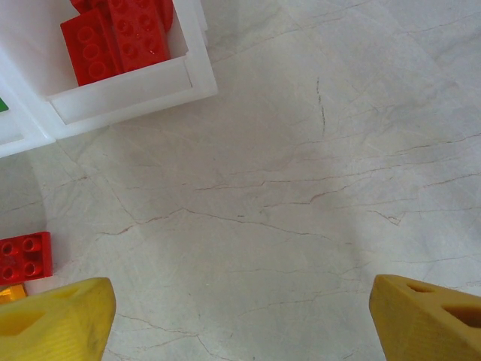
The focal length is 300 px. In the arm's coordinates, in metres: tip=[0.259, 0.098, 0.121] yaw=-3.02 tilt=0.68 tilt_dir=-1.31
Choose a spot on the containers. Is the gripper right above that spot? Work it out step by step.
Containers: pixel (128, 94)
Spot straight below the gripper: (260, 267)
Error right in the picture ≈ -0.080 m
Error up in the picture ≈ 0.112 m
Picture right, in the arm's axes = (cos(yaw), sin(yaw)) = (cos(-3.02), sin(-3.02)) = (-0.993, -0.121)
Picture up, in the arm's axes = (-sin(yaw), cos(yaw)) = (0.121, -0.993)
Move = error right · picture right + error up · picture up = -0.080 · (-0.993, -0.121) + 0.112 · (0.121, -0.993) = (0.093, -0.102) m
Target = tip + move = (0.259, 0.098) + (0.093, -0.102) = (0.352, -0.004) m
Length of the move = √(0.093² + (-0.102)²) = 0.138 m
Lined up (within 0.02 m)? 0.138 ≥ 0.02, so no
